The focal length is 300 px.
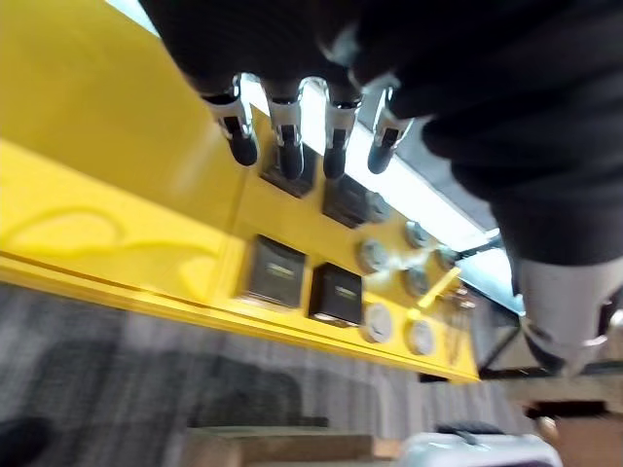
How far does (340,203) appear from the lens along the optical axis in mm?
630

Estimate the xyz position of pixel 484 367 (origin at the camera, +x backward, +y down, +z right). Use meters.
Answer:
(-0.907, 0.342, 0.488)

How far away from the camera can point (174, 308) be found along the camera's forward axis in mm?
390

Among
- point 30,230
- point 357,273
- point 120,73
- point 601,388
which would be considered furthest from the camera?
point 601,388

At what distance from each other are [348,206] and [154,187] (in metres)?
0.36

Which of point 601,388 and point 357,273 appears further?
point 601,388

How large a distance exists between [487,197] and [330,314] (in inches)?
17.96

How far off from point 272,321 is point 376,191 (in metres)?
0.49

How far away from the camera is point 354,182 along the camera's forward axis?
686mm

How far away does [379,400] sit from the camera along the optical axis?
850 millimetres

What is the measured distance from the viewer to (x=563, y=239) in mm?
56

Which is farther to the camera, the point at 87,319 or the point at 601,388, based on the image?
the point at 601,388

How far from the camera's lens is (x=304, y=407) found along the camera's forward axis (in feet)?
2.27

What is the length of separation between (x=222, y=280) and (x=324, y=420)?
47.3 centimetres

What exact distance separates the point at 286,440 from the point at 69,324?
1.259 feet

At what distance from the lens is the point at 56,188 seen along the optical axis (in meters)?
0.35

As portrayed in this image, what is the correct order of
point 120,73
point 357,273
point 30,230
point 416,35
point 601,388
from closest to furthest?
1. point 416,35
2. point 30,230
3. point 120,73
4. point 357,273
5. point 601,388

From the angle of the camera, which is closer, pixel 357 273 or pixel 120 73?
pixel 120 73

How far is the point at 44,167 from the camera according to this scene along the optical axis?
1.133 ft

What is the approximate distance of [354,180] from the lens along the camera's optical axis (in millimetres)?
688

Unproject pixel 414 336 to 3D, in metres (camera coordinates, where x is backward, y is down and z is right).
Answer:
(-0.675, 0.187, 0.210)

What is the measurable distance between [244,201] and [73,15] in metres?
0.35

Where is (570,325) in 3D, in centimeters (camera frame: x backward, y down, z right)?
(-7.0, 1.7, 5.8)
